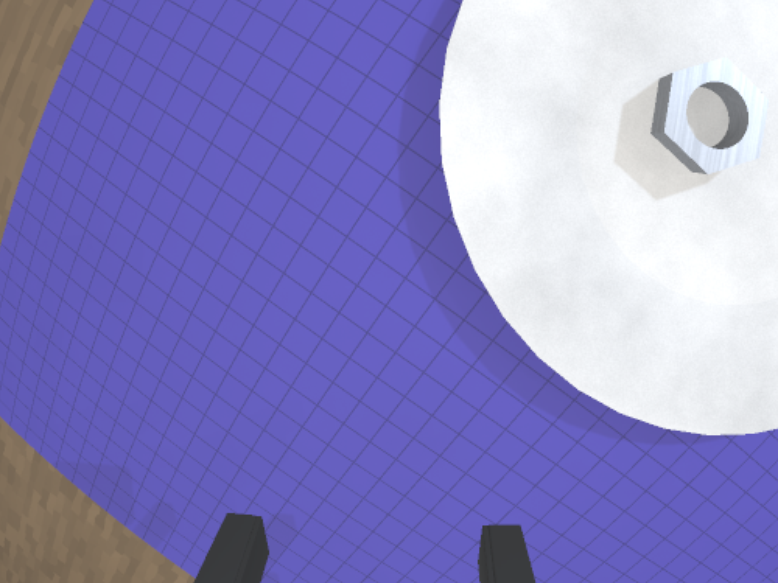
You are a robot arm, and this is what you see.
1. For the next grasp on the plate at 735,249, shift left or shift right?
I'd say right.
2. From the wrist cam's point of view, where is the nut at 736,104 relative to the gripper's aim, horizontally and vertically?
Move the gripper 12.8 centimeters to the right and 9.7 centimeters up.
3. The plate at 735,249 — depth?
Roughly 20.5 centimeters.
